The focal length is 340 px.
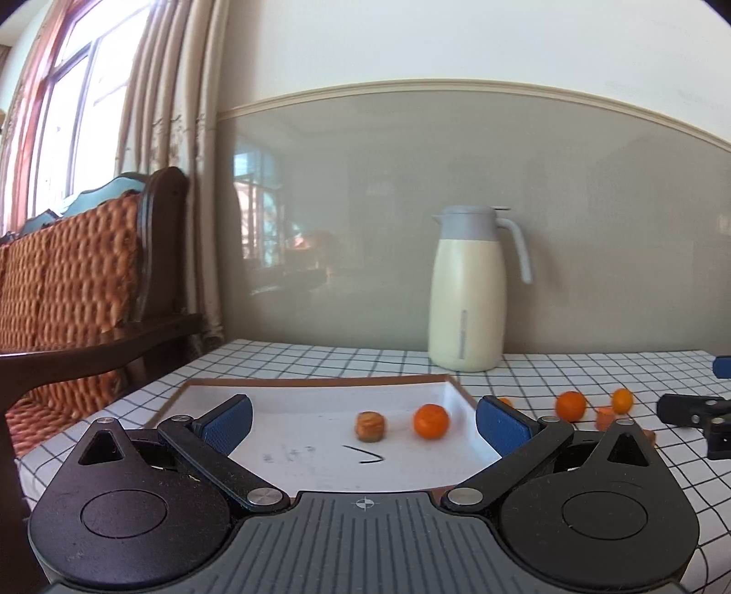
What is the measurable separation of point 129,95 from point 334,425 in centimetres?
100.9

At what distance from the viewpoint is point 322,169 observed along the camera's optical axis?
26.91 inches

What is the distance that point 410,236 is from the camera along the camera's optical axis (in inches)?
26.45

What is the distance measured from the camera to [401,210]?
66.6 centimetres

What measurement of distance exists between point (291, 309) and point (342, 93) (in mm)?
502

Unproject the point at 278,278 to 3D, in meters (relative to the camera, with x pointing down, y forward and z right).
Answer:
(-0.083, 0.746, -0.192)

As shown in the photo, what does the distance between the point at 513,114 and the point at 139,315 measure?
34.43 inches

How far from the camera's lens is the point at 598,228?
0.581 m

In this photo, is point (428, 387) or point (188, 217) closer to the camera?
point (428, 387)

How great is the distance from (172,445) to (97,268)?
780mm

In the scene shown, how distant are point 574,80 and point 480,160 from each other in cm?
34.1

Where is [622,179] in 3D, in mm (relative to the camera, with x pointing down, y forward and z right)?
(-297, 545, 565)

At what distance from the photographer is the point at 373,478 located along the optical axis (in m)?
0.288

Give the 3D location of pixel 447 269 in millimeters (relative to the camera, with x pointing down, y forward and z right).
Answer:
(-74, 542, 135)

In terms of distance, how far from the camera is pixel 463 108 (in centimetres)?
59.6

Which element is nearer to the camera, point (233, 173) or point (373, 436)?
point (373, 436)

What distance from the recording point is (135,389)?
1.830 ft

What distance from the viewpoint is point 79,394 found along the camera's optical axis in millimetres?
587

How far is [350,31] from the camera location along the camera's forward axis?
61.6 cm

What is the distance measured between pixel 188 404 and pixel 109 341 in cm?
23.1

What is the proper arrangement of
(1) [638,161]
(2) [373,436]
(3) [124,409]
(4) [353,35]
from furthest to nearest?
(4) [353,35] > (1) [638,161] > (3) [124,409] > (2) [373,436]

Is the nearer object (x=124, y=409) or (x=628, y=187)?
(x=124, y=409)

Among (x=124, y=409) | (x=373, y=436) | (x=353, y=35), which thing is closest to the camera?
(x=373, y=436)
